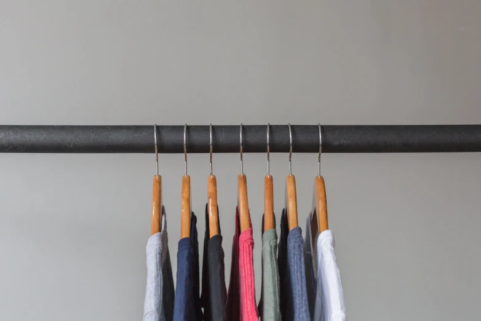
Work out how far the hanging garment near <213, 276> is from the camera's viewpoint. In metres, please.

roughly 1.021 m

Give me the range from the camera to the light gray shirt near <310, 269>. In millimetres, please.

roughly 1151 mm

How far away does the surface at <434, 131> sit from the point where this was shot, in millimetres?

roughly 1122 mm

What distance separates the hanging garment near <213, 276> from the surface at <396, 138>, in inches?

roughly 14.7 in

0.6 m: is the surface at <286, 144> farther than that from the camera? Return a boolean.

true

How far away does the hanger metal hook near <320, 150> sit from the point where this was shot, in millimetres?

roughly 1121 mm

